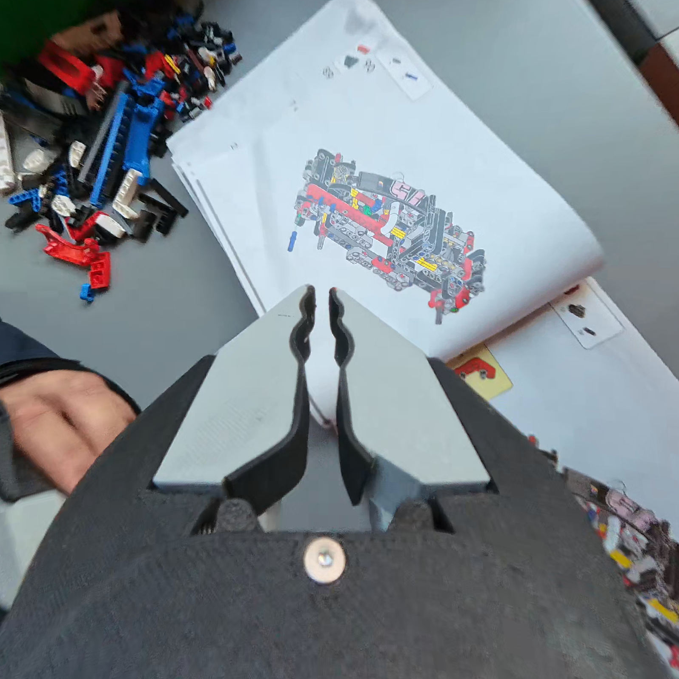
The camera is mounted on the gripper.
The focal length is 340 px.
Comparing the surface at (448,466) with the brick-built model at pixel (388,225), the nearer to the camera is the surface at (448,466).
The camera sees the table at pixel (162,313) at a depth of 11.3 in.
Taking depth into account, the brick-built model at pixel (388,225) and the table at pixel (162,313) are 7.9 in apart.
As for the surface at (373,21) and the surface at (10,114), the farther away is the surface at (10,114).
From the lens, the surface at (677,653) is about 8.1 in away.
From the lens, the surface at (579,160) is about 8.8 in away.
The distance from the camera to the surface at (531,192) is 8.2 in.
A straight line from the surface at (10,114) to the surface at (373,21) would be 14.3 in long.
